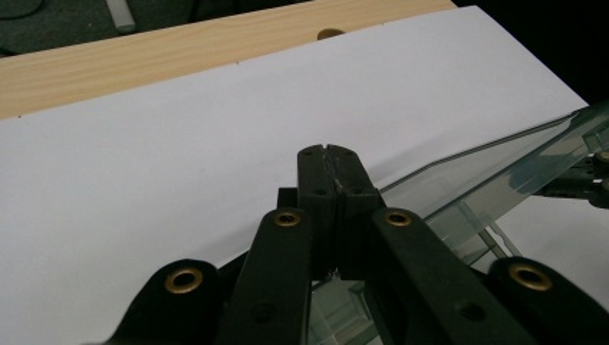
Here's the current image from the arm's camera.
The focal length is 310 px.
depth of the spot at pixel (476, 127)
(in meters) 0.350 m
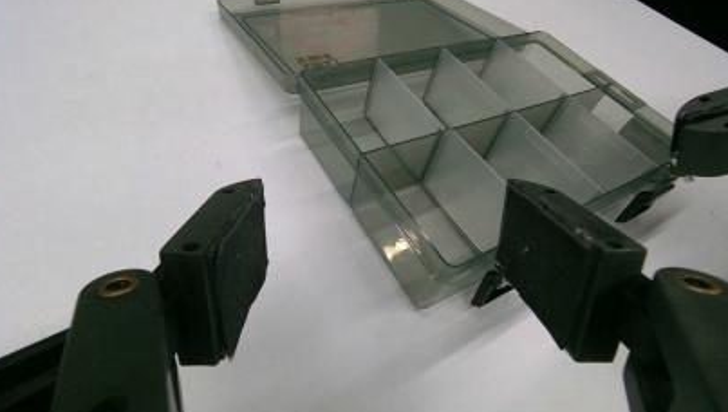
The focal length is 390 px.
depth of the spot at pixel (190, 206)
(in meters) 0.188 m
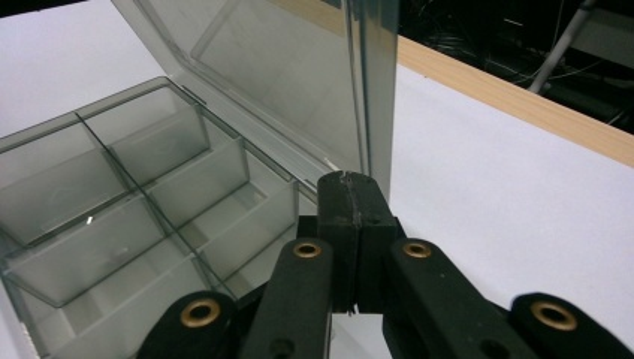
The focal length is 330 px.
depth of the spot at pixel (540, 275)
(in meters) 0.192 m
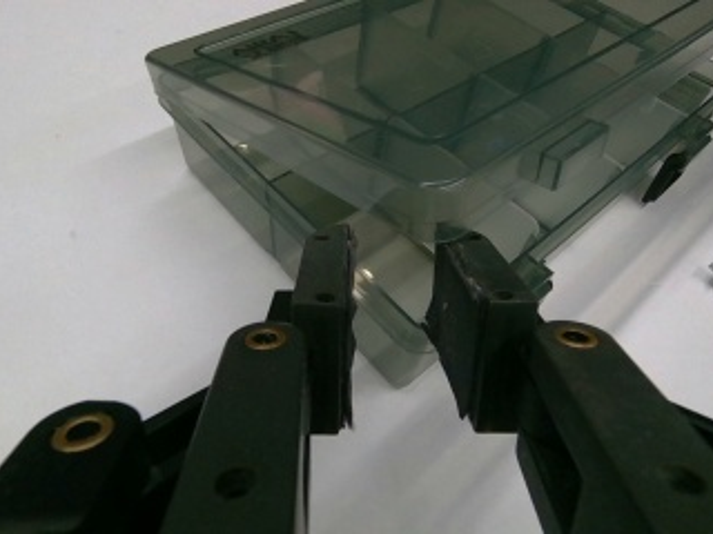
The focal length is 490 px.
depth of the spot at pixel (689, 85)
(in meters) 0.209 m
